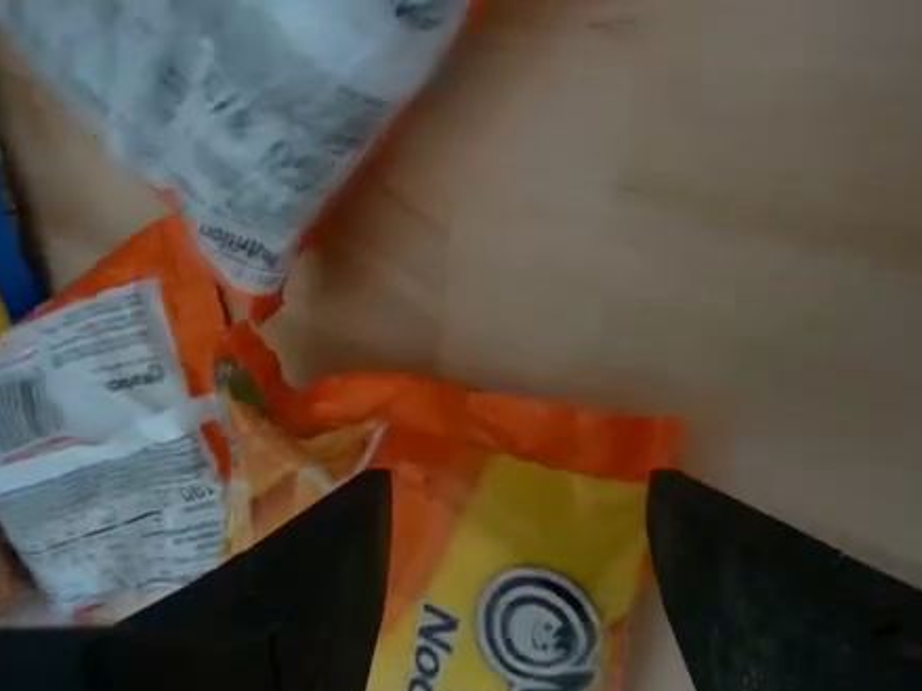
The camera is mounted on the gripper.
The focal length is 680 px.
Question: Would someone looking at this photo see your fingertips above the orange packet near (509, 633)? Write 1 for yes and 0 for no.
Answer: 1

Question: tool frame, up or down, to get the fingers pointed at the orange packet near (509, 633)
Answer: down

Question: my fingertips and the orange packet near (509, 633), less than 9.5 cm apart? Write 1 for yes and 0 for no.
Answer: 1

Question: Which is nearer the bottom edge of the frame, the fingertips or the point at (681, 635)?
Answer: the point at (681, 635)

